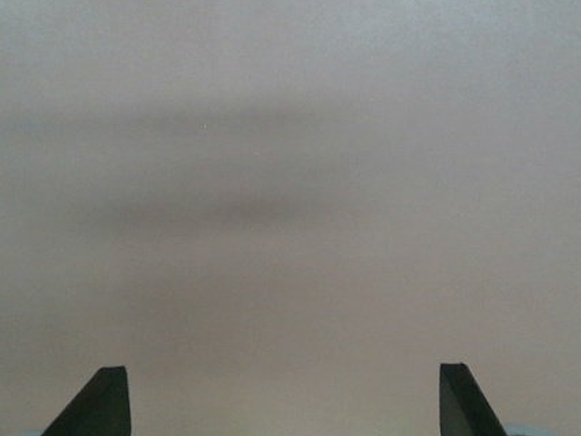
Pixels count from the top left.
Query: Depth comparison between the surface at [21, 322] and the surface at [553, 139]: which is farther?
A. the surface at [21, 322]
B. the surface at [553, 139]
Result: A. the surface at [21, 322]
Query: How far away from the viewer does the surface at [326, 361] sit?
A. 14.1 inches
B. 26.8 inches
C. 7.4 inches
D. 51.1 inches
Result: B. 26.8 inches
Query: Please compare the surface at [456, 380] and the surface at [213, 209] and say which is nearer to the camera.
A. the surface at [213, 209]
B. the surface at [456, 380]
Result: B. the surface at [456, 380]
